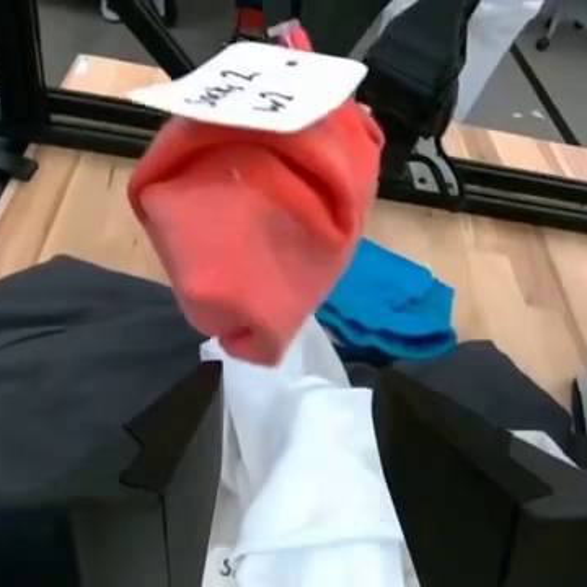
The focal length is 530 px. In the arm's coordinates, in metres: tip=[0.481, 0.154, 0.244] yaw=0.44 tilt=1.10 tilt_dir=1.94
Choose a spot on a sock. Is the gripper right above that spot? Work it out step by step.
Sock: at (255, 212)
Going straight down, the gripper lands at: (232, 573)
Gap right in the picture ≈ -0.014 m (measured parallel to the ground, though from here the point appears right of the landing spot)
Gap up in the picture ≈ 0.023 m
Picture right, in the arm's axes = (cos(yaw), sin(yaw)) = (cos(0.44), sin(0.44)) = (0.905, 0.426)
Picture up, in the arm's axes = (-sin(yaw), cos(yaw)) = (-0.426, 0.905)
Move = gap right · picture right + gap up · picture up = -0.014 · (0.905, 0.426) + 0.023 · (-0.426, 0.905) = (-0.022, 0.015) m
Goal = tip + move = (0.481, 0.154) + (-0.022, 0.015) = (0.459, 0.169) m
Distance to move = √((-0.022)² + 0.015²) = 0.027 m
Lined up (within 0.02 m)? 0.027 ≥ 0.02, so no
